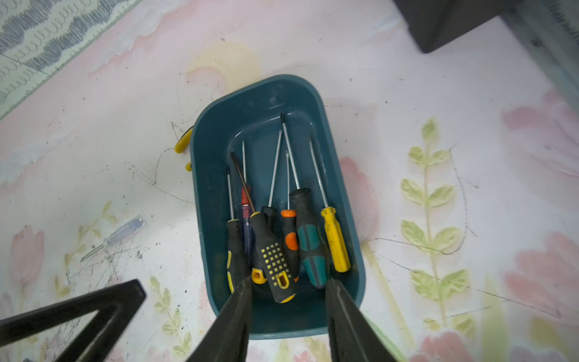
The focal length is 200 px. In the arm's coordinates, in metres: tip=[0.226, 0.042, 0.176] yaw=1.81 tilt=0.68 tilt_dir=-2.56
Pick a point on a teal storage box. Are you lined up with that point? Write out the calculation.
Teal storage box: at (250, 103)
Where the gripper would land if it went straight down: (320, 250)
Gap right in the picture ~ -0.082 m
Gap up in the picture ~ 0.165 m
Picture right, in the arm's axes = (cos(yaw), sin(yaw)) = (cos(1.81), sin(1.81)) = (-0.237, 0.972)
Picture up, in the arm's axes = (-sin(yaw), cos(yaw)) = (-0.972, -0.237)
Move = gap right * picture right + gap up * picture up = -0.082 * (-0.237, 0.972) + 0.165 * (-0.972, -0.237) = (-0.141, -0.119) m
New position = tip + move = (0.226, 0.042) + (-0.141, -0.119) = (0.085, -0.077) m
Length of the move = sqrt((-0.141)**2 + (-0.119)**2) = 0.185 m
Lined up (within 0.02 m)? 0.185 >= 0.02, so no
